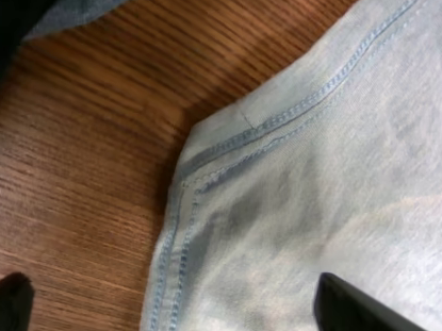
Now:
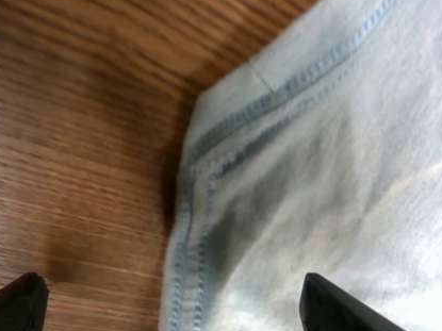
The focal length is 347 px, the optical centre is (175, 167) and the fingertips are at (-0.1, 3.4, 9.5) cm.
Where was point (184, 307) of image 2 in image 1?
[164, 304]
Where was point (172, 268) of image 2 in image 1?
[156, 270]
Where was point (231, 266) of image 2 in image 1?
[208, 271]
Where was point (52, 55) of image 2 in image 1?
[98, 117]
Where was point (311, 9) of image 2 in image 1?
[286, 69]
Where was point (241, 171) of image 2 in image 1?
[222, 190]
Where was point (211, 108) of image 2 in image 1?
[202, 135]
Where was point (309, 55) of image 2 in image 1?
[283, 103]
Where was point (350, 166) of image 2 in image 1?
[315, 197]
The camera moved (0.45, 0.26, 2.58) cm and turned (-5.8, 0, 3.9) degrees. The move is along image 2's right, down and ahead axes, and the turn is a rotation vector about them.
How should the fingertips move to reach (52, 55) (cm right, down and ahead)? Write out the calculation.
Same point in image 1: (98, 117)
Lens distortion: small
Without the rotation = (98, 117) rotated by (5.8, 0, -3.9) degrees = (92, 86)
Shift in x = 92 − 52 = 40 px
Pixels from centre = 92 − 175 = -83 px
Depth = (focal length × move right − pixels from centre × move ahead) ÷ shift = (347 × 0.45 − (-83) × 2.58) ÷ 40 = (156.15 − (-214.14)) ÷ 40 = 370.29 ÷ 40 = 9.3 cm
Right of the camera = (x − centre x) × depth ÷ focal length = (52 − 175) × 9.3 ÷ 347 = -3.3 cm
Down from the camera = (y − centre y) × depth ÷ focal length = (55 − 167) × 9.3 ÷ 347 = -3.0 cm
From the fingertips = (right, down, depth) − fingertips = (-3.3, -3.0, 9.3) − (-0.1, 3.4, 9.5) = (-3.2, -6.4, -0.2) cm
Between the fingers? no
